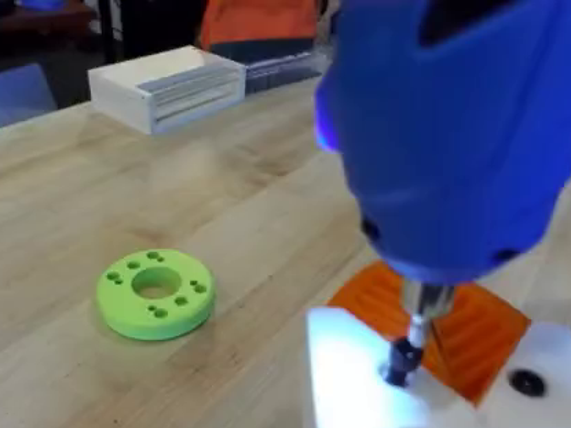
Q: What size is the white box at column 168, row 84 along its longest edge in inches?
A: 8.4 in
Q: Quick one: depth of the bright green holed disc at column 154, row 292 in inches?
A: 15.8 in
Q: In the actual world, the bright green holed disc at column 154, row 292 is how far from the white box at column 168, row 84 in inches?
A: 13.6 in
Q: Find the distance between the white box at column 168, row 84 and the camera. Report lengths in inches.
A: 25.2 in
